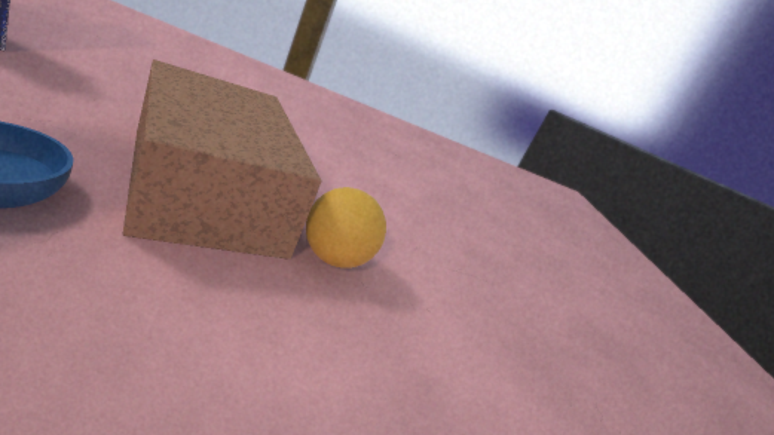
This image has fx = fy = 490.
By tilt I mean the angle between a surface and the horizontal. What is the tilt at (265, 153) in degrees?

About 0 deg.

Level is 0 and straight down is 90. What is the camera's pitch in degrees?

About 22 deg.

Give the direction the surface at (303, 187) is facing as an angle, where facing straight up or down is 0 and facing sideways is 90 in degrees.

About 90 deg.

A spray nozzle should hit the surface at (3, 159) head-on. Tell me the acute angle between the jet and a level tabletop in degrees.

About 90 deg.

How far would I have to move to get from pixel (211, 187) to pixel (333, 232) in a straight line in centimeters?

About 6.1cm.

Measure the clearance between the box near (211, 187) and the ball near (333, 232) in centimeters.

About 0.4cm.

